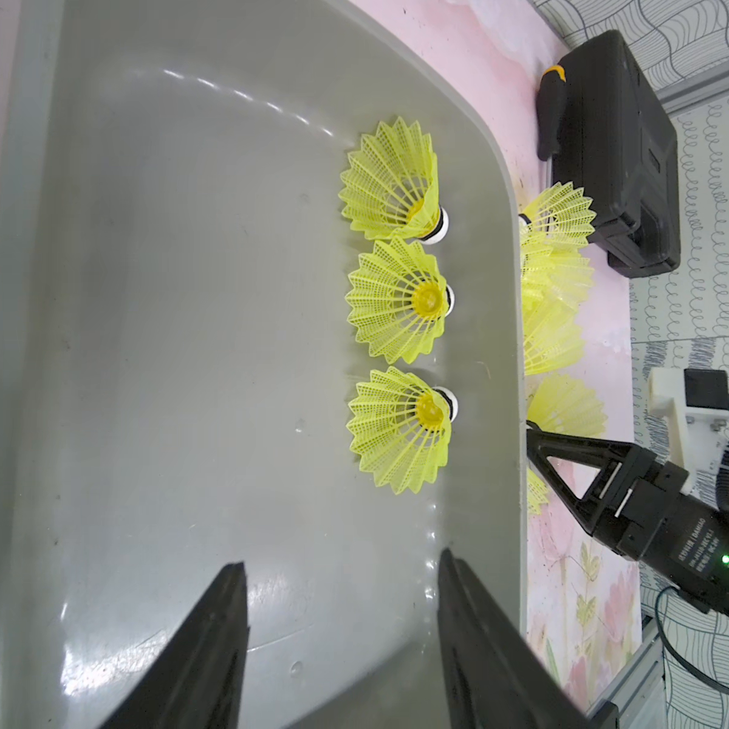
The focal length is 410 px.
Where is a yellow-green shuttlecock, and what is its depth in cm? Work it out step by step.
Position in the image: (399, 426)
Edges: (347, 424), (450, 436)
Size in pixels = √((450 − 347)² + (436 − 424)²) = 104 px
Real size ≈ 6.0 cm
Distance from the camera = focal length × real size ÷ size in pixels = 410 × 6.0 ÷ 104 = 23.7 cm
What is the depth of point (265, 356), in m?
0.210
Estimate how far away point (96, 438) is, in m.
0.162
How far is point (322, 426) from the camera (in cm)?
23.0
